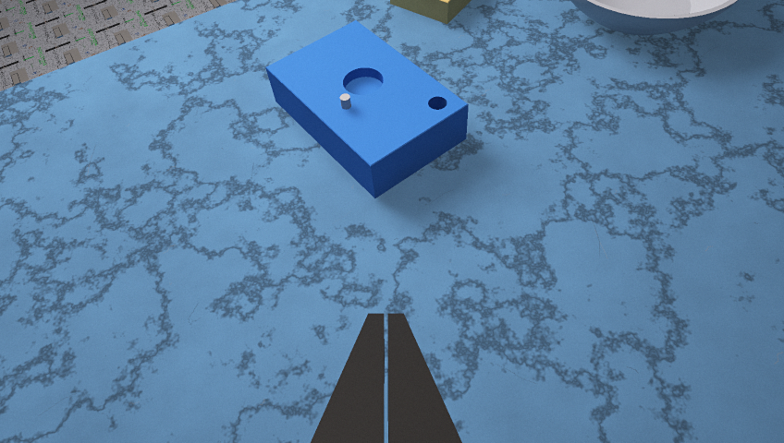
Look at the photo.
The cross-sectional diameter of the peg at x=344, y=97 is 6mm.
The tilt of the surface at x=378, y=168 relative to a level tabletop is 90°.
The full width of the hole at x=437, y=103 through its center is 12mm.
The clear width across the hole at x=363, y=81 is 27mm.
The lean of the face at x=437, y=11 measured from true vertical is 0°.
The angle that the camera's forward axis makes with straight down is 36°.
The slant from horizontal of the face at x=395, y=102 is 0°.
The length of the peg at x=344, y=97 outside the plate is 8mm.
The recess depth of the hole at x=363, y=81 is 8mm.
